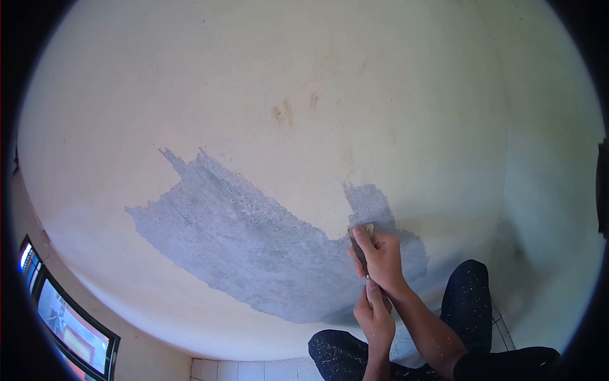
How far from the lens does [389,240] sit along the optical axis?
12.63 inches

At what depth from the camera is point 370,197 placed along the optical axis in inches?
12.72

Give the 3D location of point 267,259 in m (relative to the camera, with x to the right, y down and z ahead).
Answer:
(-0.091, 0.147, 0.383)

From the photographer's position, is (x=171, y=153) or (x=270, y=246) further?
(x=270, y=246)

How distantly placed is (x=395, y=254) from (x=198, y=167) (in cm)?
36.0

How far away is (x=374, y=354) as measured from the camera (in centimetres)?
24.6

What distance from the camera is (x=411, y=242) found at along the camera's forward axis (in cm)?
40.5

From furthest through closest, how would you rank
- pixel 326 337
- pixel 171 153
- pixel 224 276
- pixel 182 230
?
pixel 326 337 > pixel 224 276 > pixel 182 230 > pixel 171 153

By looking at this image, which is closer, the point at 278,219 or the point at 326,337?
the point at 278,219

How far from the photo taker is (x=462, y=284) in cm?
37.6

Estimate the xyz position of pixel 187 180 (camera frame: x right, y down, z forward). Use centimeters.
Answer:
(-20.4, -1.4, 27.6)

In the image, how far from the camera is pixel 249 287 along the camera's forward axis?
0.438m

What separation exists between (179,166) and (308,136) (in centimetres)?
21.2

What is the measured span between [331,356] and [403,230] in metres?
0.447

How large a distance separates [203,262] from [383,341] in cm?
41.2

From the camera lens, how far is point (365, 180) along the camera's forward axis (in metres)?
0.303

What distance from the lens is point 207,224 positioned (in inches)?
12.83

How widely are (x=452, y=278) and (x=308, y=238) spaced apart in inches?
19.05

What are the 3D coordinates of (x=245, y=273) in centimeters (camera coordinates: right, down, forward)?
(-15.3, 19.8, 40.8)

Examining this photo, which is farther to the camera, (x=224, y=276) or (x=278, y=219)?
(x=224, y=276)

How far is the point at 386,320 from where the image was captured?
10.21 inches

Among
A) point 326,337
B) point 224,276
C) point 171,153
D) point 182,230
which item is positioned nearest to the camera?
point 171,153

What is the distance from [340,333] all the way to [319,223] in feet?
1.534
